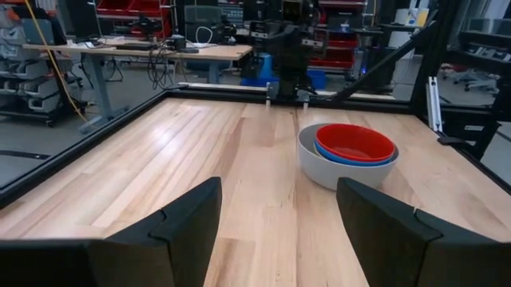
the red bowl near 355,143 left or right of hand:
right
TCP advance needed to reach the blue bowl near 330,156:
25 cm
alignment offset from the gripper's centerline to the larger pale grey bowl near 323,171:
right by 9 cm, down by 11 cm
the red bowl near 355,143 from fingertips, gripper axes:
right by 16 cm, down by 9 cm, forward by 33 cm
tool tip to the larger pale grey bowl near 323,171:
29 cm
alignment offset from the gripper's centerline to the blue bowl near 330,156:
right by 9 cm, down by 9 cm
